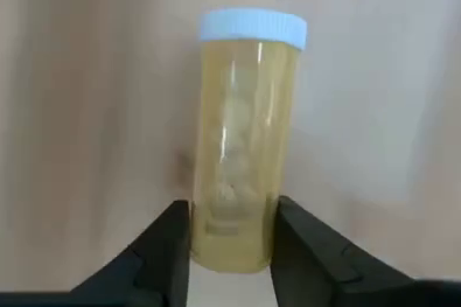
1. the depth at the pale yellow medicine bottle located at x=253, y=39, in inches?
3.3 inches
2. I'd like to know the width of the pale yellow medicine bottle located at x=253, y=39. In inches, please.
0.9 inches
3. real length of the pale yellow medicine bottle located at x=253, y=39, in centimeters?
6.2 centimeters
